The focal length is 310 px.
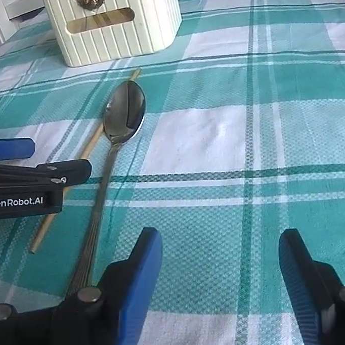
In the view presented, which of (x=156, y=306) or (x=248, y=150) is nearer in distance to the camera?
(x=156, y=306)

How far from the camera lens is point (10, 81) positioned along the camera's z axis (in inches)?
17.42

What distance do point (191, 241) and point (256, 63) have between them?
0.21 meters

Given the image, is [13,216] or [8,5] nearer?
[13,216]

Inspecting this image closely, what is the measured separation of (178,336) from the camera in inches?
5.68

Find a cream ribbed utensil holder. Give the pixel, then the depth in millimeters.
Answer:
(118,15), 341 millimeters

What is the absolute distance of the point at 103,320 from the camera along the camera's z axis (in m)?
0.07

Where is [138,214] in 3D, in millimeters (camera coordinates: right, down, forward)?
(-23, 28, 207)

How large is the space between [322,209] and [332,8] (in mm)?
375

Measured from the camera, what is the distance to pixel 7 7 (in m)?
0.82

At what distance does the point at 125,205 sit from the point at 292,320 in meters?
0.13

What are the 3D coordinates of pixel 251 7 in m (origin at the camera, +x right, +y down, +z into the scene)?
(0.117, -0.259, 0.427)

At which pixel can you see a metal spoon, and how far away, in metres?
[122,111], 0.269 metres

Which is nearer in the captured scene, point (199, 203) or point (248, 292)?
point (248, 292)

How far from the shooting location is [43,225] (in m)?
0.22

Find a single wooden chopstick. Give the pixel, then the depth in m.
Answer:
[93, 141], 0.269 m

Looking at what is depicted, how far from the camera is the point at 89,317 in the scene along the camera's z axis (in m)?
0.07

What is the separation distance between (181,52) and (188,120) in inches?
5.66

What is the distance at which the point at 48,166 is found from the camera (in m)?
0.21

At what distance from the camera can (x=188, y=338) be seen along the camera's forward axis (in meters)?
0.14
